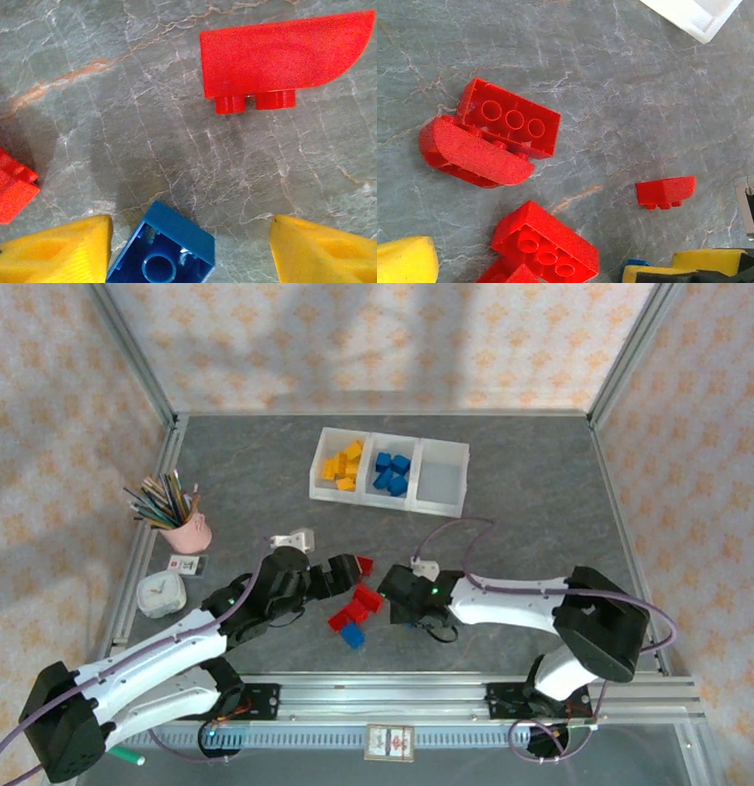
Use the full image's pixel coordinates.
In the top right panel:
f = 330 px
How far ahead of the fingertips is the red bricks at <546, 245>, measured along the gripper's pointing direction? ~8.1cm
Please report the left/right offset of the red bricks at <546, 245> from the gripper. left 3.0cm
